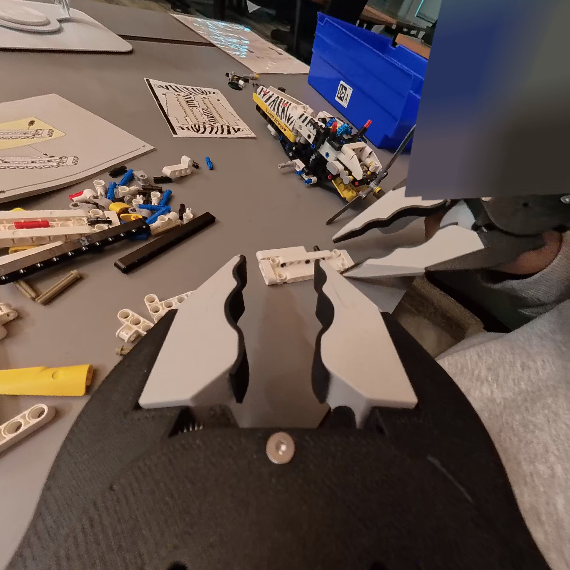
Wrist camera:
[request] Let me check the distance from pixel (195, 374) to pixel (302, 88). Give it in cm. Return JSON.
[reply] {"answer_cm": 61.4}
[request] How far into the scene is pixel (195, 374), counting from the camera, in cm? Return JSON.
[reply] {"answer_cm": 6.9}
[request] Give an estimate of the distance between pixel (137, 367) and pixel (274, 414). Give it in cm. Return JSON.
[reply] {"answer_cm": 9.4}
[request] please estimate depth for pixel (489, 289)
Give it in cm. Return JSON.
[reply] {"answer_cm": 26.2}
